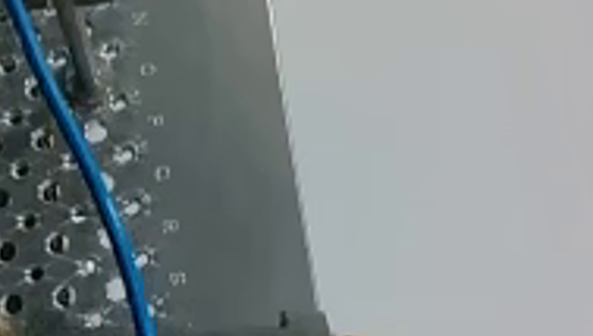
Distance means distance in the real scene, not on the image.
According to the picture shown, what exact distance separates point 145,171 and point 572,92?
0.547 ft

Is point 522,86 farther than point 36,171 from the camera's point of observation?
Yes

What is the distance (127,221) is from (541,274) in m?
0.157

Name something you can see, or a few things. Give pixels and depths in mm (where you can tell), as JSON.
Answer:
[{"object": "blue cable", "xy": [64, 130]}, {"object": "post", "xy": [73, 48], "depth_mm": 310}]

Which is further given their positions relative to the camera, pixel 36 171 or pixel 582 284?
pixel 582 284

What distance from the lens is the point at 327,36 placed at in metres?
0.377

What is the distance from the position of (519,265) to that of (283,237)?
89 mm

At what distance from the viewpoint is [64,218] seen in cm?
34.5

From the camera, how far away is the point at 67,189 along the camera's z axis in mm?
347

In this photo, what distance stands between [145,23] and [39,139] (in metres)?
0.060

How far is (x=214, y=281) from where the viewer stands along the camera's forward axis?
1.144ft

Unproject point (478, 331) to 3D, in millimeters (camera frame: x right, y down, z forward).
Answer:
(67, 61, 363)

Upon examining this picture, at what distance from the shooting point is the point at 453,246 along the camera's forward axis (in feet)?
1.205

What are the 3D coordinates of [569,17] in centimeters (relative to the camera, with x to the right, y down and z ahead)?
(10.4, -5.7, 39.3)

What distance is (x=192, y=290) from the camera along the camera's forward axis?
13.65 inches

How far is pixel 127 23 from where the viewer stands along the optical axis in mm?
362

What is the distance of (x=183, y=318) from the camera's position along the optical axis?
345 millimetres
